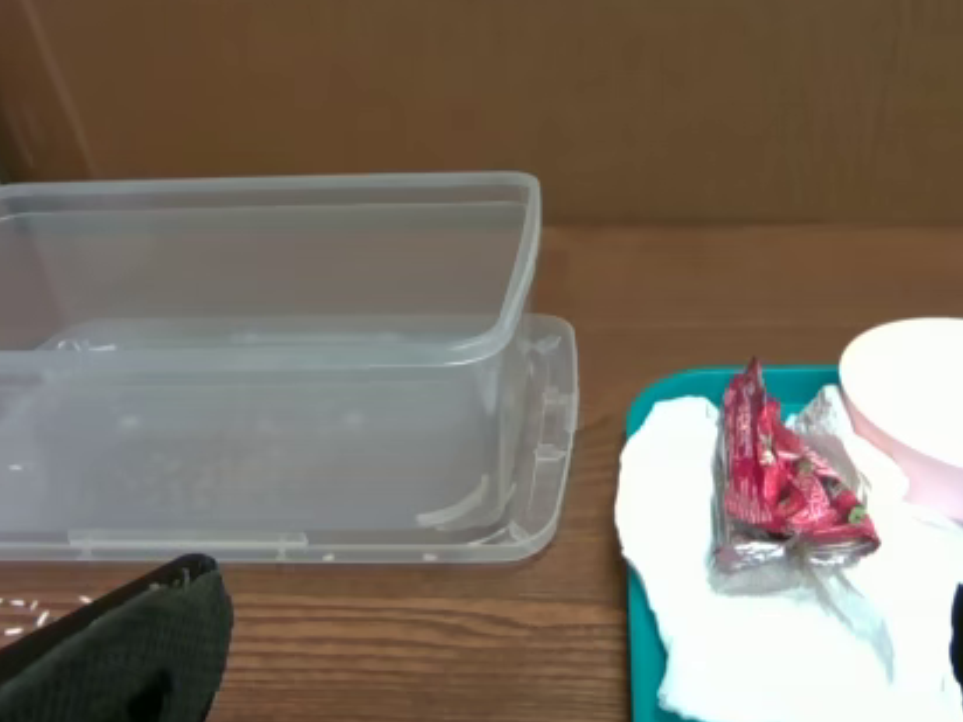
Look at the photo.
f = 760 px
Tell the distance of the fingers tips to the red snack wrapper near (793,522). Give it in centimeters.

About 21.6 centimeters.

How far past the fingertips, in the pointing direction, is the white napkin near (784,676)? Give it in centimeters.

Approx. 10.3 centimeters.

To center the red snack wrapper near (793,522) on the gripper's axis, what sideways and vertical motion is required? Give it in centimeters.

You'd move 7.6 centimeters to the right and 12.3 centimeters down.

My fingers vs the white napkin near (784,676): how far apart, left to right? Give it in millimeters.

That's 62 millimeters to the right.

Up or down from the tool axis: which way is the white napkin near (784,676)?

To aim directly at the white napkin near (784,676), the end effector must shift, in its own frame, down.

